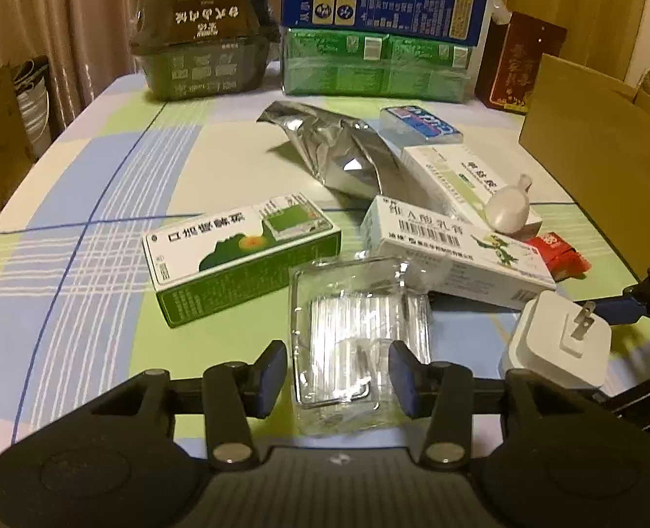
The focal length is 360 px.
farther of point [625, 70] and point [85, 87]	point [85, 87]
the silver foil bag camera distance	0.249m
additional distance the blue pack near [420, 124] beyond point [580, 355]	0.190m
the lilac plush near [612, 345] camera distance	no lilac plush visible
green medicine box pixel	[245, 253]
cardboard box visible	yes
point [466, 265] camera depth	0.185m
